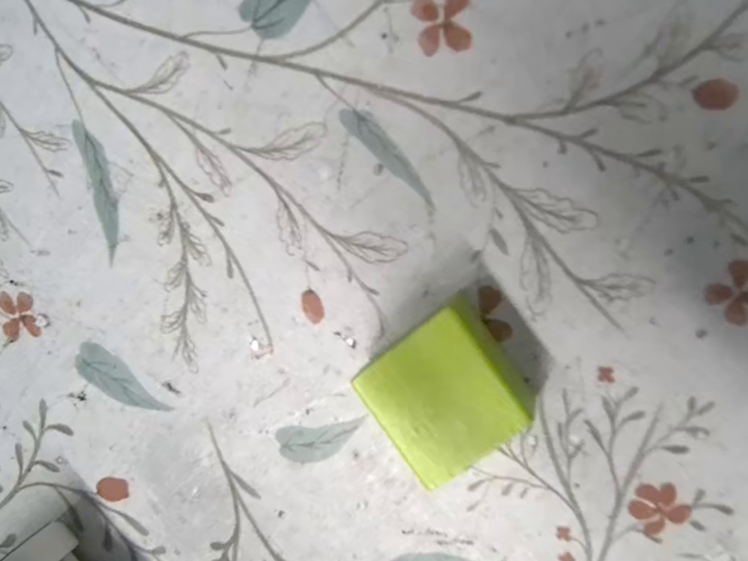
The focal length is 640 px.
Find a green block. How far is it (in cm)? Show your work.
Location: (443, 391)
Endpoints: (405, 337), (486, 453)
Span in the image = √((486 − 405)² + (453 − 337)²) = 141 px
Real span ≈ 3.0 cm
Depth = focal length × real span / span in the image = 640 × 3.0 / 141 = 13.6 cm
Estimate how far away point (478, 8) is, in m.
0.137
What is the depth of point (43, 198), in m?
0.174
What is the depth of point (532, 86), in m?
0.137
